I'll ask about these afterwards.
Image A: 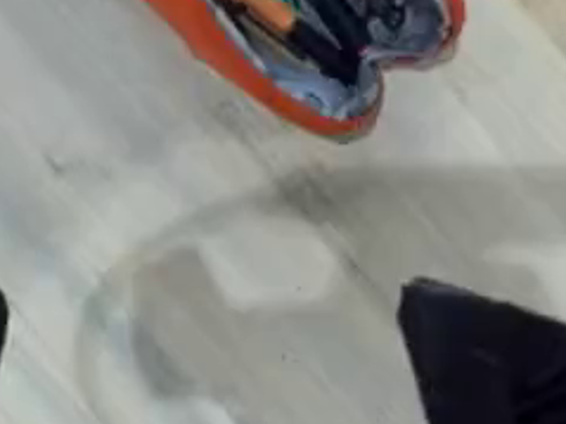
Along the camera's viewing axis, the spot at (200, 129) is 41.1 centimeters out.
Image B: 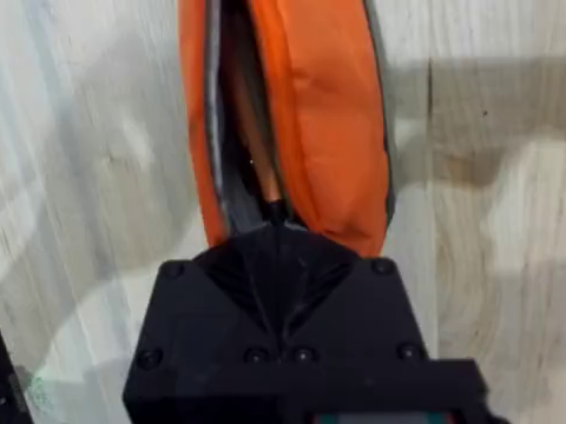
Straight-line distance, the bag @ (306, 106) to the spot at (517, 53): 11.5 centimeters.
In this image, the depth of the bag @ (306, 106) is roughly 17.7 centimeters.
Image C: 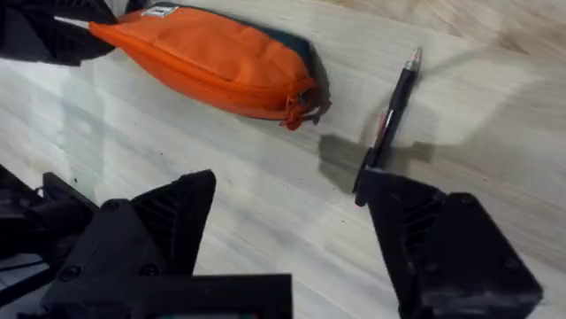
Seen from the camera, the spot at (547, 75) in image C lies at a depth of 22.2 centimeters.
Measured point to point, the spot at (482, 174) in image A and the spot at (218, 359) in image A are 15.1 centimeters apart.
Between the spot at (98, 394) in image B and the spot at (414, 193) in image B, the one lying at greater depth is the spot at (98, 394) in image B.
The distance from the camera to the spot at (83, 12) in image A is 40.6 centimeters.
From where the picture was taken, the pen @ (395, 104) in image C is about 26.7 centimeters away.
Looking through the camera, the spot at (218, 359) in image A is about 42.0 centimeters away.
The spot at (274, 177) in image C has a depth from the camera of 35.1 centimeters.
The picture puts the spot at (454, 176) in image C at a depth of 26.5 centimeters.
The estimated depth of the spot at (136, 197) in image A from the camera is 41.4 centimeters.
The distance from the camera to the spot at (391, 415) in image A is 42.1 centimeters.
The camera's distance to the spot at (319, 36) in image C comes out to 29.4 centimeters.
